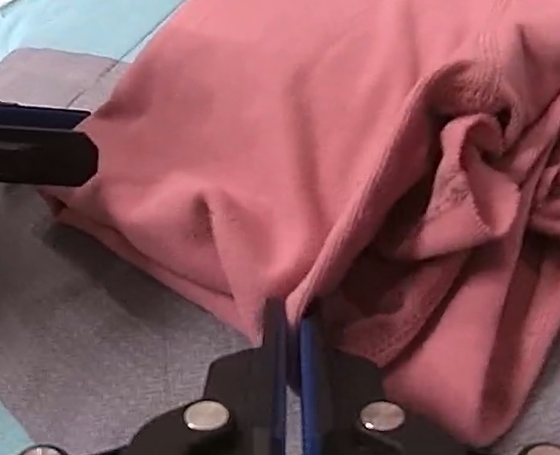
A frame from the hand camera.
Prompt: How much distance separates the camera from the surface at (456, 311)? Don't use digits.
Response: thirteen centimetres

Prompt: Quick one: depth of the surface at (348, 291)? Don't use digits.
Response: fourteen centimetres

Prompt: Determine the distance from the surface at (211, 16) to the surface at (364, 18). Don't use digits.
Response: eight centimetres

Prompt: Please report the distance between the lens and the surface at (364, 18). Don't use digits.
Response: twenty centimetres

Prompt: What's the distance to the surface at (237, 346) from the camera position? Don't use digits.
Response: sixteen centimetres

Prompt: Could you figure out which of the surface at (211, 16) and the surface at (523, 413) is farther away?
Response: the surface at (211, 16)

